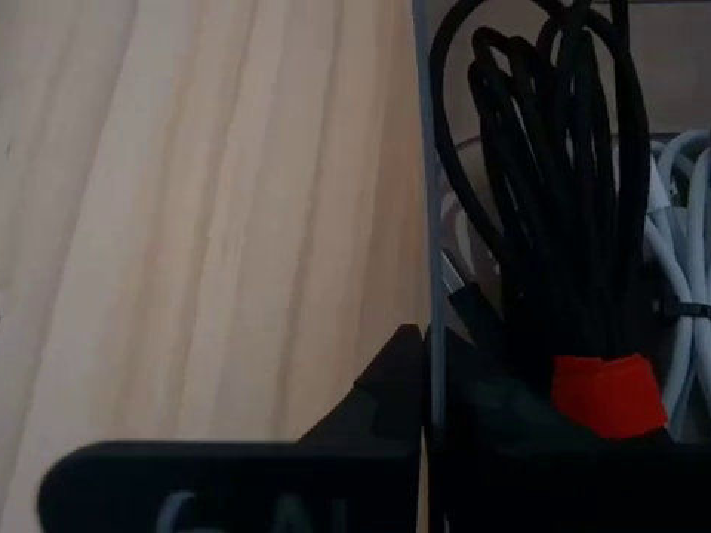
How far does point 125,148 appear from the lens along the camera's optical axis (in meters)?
0.191

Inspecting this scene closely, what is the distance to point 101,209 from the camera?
0.184 m

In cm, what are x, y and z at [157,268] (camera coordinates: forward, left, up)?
(17.3, 6.9, -0.1)

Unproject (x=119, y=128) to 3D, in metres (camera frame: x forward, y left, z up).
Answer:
(0.194, 0.092, 0.054)

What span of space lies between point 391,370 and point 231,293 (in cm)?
9.8

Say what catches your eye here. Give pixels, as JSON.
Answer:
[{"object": "tray wall", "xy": [433, 176]}]

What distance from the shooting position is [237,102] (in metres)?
0.187

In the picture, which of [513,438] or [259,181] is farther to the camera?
[259,181]

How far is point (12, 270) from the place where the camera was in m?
0.184

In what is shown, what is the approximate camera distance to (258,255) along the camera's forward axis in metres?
0.168

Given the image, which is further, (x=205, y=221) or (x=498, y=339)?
(x=205, y=221)

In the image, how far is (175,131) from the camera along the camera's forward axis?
0.189m

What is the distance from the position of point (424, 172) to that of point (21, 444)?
16.2cm

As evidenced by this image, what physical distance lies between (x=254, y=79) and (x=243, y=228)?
6.2 centimetres

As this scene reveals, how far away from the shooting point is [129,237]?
0.179m

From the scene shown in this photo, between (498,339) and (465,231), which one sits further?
(465,231)

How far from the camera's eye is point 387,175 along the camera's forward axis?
0.168 meters

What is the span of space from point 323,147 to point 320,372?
0.080 meters
